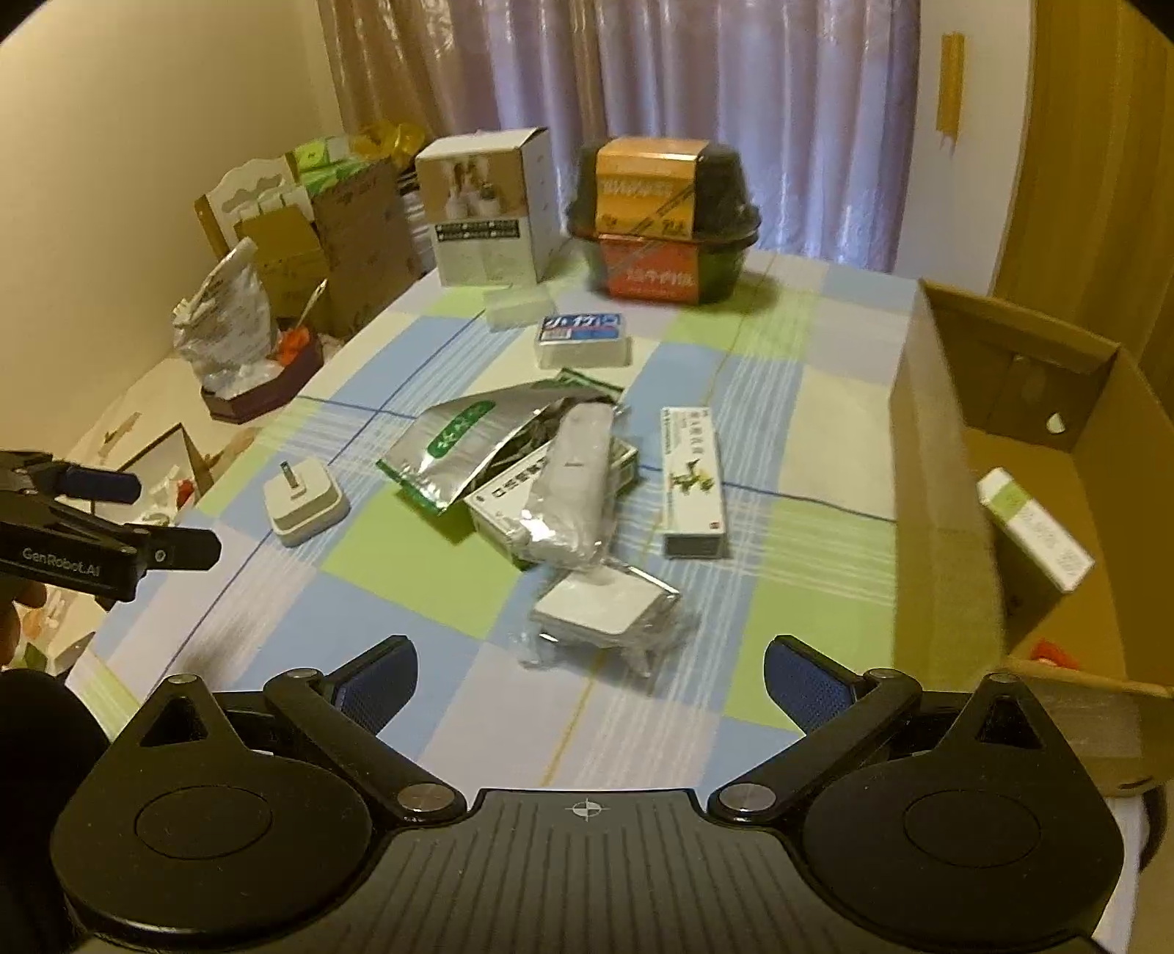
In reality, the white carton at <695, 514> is 1.5 inches wide.
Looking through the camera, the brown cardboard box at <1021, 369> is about 13.6 inches away.
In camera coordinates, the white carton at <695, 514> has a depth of 13.5 inches.
